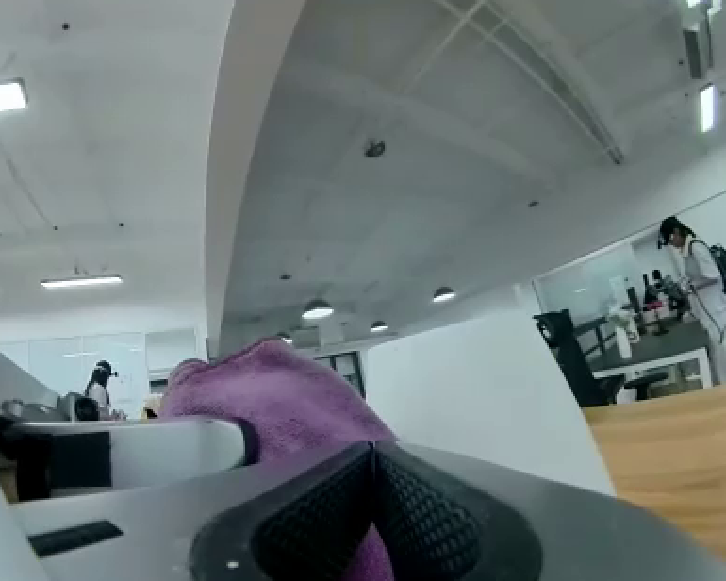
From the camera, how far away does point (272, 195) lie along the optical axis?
3.878 metres

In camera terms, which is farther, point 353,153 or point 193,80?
point 353,153

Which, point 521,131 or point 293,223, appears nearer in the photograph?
point 521,131

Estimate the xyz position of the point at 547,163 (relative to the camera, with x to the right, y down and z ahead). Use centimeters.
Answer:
(316.0, -223.3, 416.6)

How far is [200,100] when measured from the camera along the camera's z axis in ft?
7.548

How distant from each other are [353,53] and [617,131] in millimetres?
4112

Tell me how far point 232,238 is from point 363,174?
95.20 inches

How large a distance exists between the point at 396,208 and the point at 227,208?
11.781 ft

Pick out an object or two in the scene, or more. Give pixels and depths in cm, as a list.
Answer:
- shade (489,389): 16.1 cm
- cloth (272,389): 12.8 cm

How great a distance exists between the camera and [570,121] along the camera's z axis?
3.196 m

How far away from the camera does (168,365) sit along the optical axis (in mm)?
4630

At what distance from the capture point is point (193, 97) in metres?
2.234

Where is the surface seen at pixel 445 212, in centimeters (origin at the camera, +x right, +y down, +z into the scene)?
(159.6, -152.5, 529.1)

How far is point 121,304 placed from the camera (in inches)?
184.49

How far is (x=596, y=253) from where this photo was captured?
474.7 centimetres

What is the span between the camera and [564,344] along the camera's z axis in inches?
49.06

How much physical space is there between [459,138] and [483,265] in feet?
12.751

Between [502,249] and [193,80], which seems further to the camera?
[502,249]
